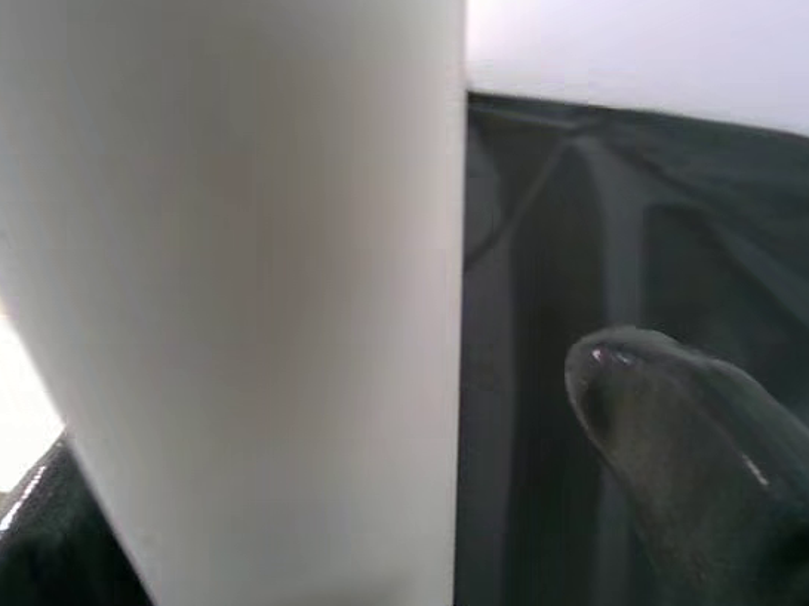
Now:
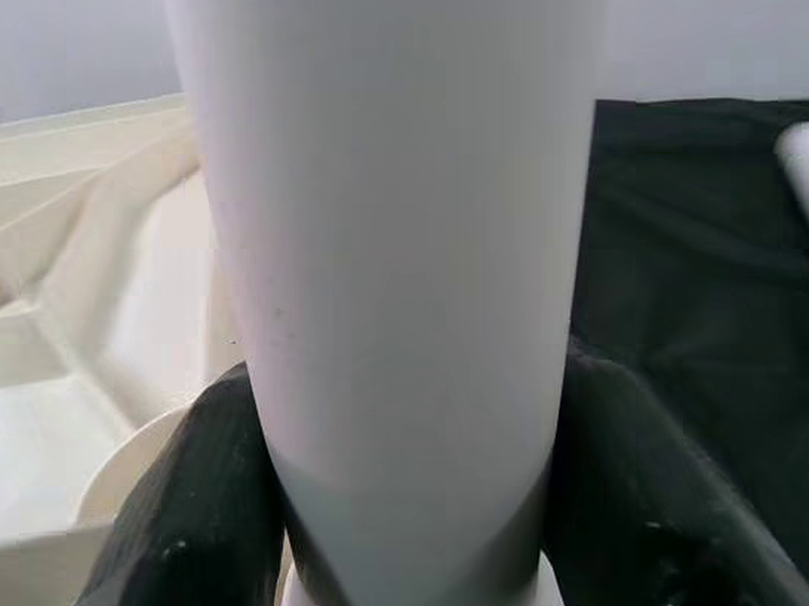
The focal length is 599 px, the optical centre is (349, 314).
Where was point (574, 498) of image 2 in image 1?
on the gripper
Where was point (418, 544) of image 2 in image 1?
out of view
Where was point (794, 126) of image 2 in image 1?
out of view
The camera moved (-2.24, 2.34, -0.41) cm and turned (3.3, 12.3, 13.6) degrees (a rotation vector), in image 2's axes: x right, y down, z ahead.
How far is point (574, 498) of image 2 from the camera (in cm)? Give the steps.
In image 1: it moves with the camera, so can't triangulate
Depth by eye: about 6.8 cm
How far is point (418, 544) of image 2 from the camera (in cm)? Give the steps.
In image 1: out of view, so can't triangulate
Depth by eye: about 6.1 cm
